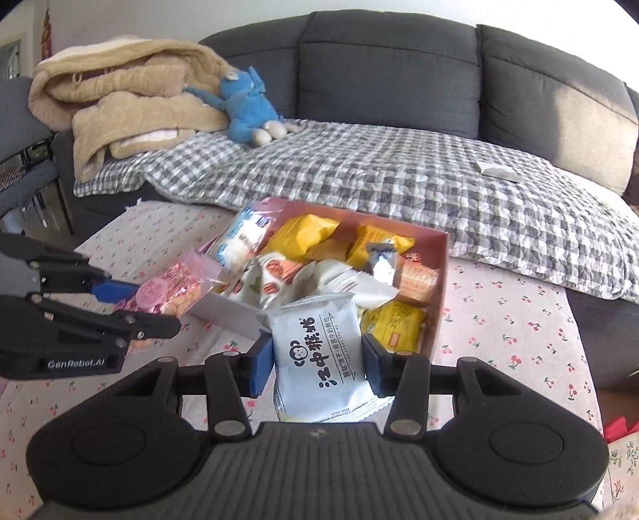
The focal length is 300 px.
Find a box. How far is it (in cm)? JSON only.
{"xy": [236, 317], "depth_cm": 25.3}
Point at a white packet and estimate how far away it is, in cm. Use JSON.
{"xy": [334, 277], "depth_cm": 24.4}
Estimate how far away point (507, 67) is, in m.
0.570
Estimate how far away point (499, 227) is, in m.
0.337
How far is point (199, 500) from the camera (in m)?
0.035
